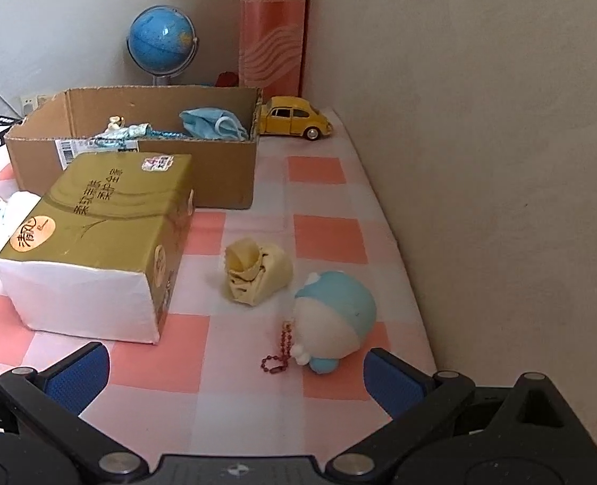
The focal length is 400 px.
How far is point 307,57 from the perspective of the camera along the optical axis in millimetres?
837

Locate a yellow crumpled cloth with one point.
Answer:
(257, 270)

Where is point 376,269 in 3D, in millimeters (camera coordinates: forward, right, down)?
(290, 58, 19)

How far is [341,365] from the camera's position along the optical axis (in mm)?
218

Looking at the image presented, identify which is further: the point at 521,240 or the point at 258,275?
the point at 258,275

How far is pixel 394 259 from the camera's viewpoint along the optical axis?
11.93 inches

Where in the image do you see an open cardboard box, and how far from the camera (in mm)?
(209, 180), 308 mm

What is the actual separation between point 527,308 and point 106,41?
1376mm

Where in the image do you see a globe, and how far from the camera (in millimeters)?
(161, 36), 951 millimeters

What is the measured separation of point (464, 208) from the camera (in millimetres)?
228

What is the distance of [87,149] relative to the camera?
28.2 cm

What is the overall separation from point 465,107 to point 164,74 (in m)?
1.066

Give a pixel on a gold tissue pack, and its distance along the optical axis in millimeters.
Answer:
(103, 243), 189 millimeters

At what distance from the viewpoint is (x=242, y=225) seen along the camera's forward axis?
0.313 m

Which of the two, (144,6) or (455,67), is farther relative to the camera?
(144,6)

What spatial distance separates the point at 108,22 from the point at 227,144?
3.770 ft

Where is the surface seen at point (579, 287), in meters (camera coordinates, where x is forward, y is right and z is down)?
(0.131, 0.116, 0.016)

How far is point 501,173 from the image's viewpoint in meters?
0.190

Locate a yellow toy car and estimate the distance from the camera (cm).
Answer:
(294, 118), 45.1 cm

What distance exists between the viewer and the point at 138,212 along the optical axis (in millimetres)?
212

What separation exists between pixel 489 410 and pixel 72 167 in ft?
0.932

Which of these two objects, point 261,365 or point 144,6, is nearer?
point 261,365
